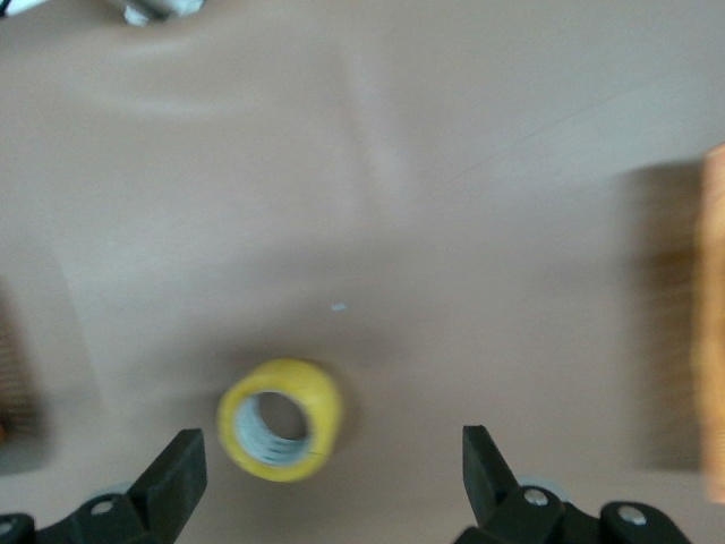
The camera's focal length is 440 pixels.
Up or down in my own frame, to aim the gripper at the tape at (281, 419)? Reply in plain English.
To aim directly at the tape at (281, 419), the end effector must shift, in its own frame, down.
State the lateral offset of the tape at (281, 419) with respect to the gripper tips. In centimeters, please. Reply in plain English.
With respect to the gripper tips, the lateral displacement of the tape at (281, 419) is 7.6 centimetres to the left.
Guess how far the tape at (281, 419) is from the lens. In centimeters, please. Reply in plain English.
Judging by eye, the tape at (281, 419) is 46.7 centimetres from the camera.
